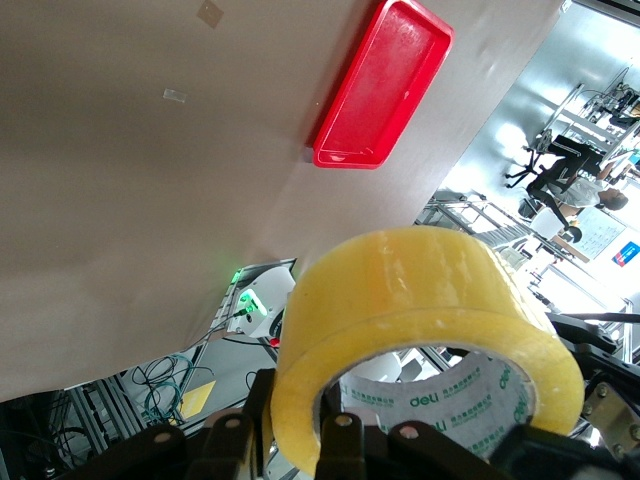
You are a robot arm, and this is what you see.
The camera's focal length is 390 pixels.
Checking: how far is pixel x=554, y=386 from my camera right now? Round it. 13 centimetres
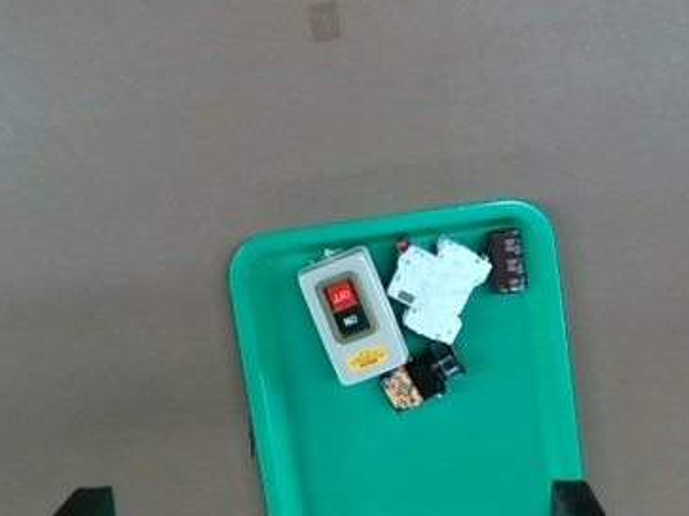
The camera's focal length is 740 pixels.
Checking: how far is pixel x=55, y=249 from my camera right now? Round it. 62 centimetres
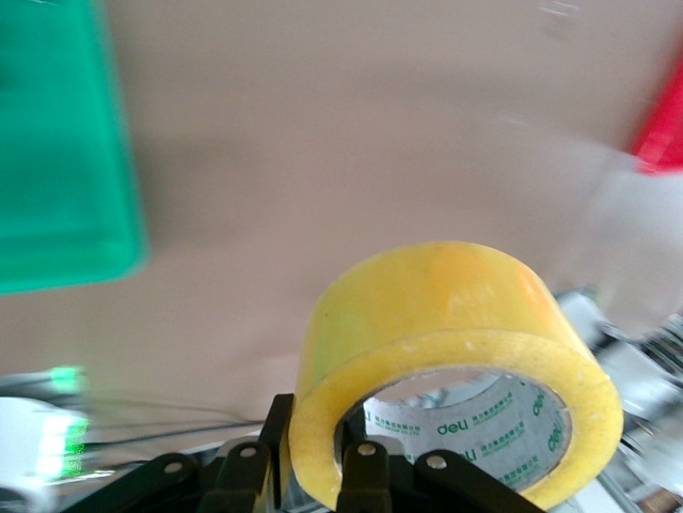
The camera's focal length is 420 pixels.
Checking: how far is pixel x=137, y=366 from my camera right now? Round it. 58 centimetres
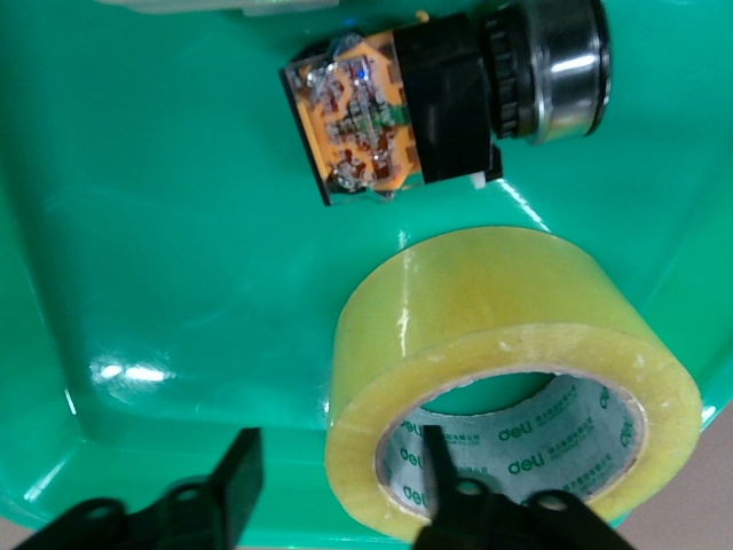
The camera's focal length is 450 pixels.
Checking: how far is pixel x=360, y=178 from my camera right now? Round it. 10 centimetres
